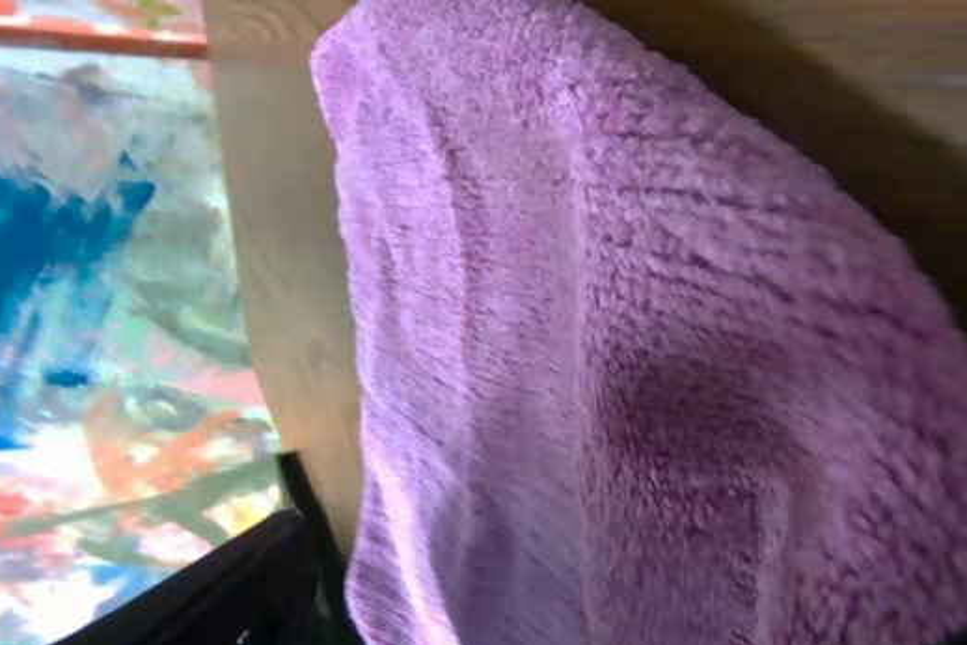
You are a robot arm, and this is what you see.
Question: how far r the fingers from the purple cloth seen at (708, 478)
(in inches) Just the number.
Answer: 1.2

